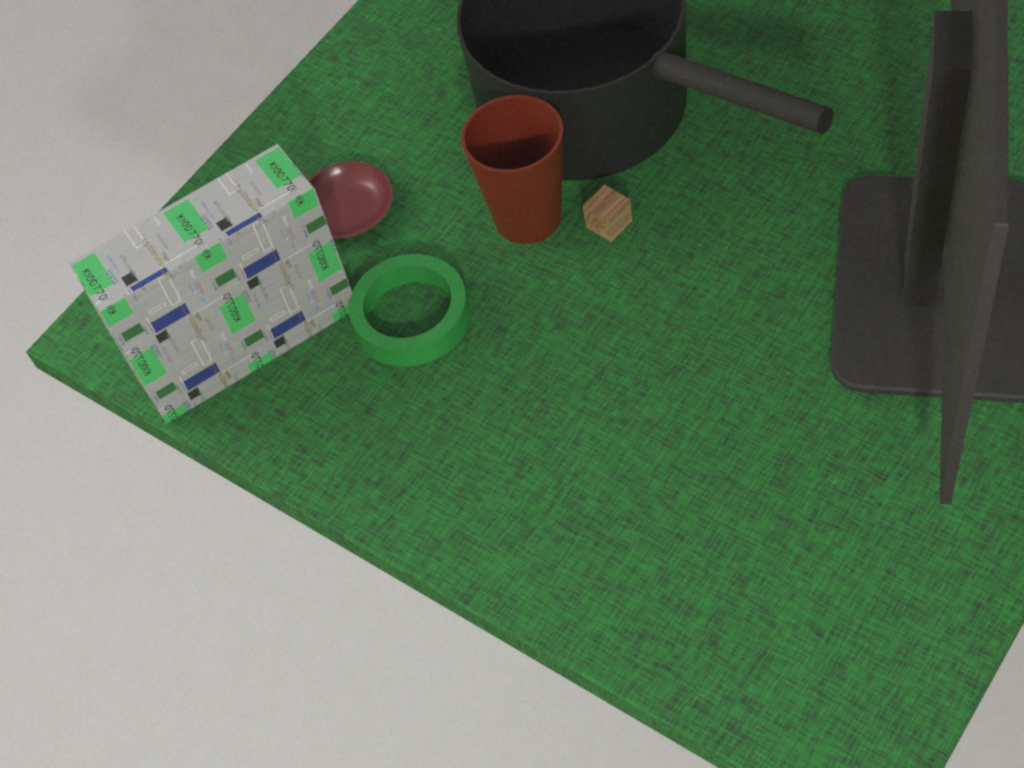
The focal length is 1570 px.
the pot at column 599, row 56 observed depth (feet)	4.9
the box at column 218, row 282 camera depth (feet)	4.1
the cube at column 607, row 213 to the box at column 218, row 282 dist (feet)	1.1
